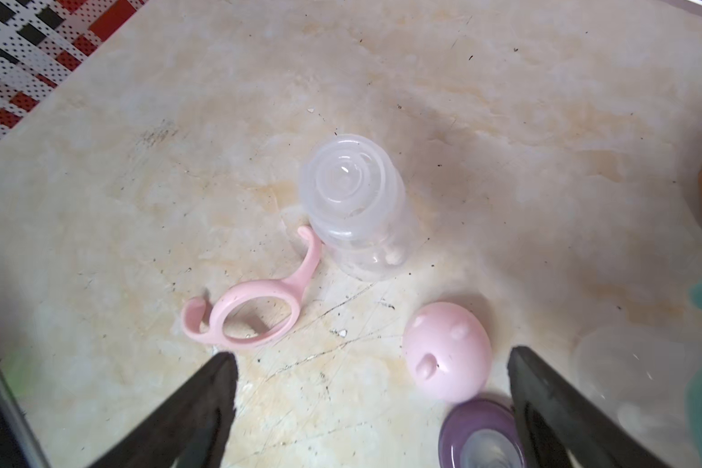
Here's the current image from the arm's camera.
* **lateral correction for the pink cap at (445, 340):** right
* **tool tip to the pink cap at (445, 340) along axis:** 8.7 centimetres
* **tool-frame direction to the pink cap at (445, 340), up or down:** down
